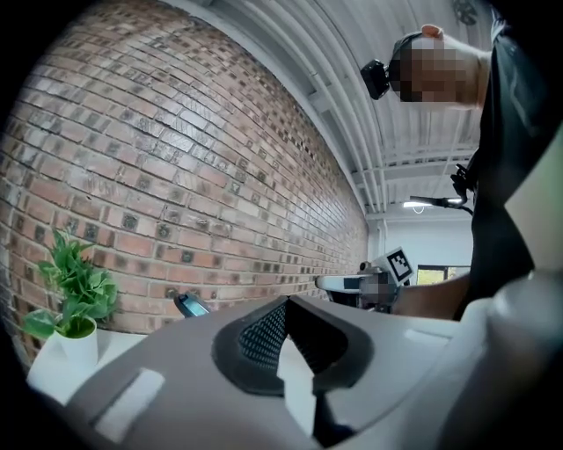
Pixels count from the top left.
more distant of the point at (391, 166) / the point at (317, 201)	The point at (391, 166).
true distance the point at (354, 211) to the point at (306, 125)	5.0 feet.
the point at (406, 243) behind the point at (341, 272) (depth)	3.3 feet.
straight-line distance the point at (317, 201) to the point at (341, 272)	3.2 feet.
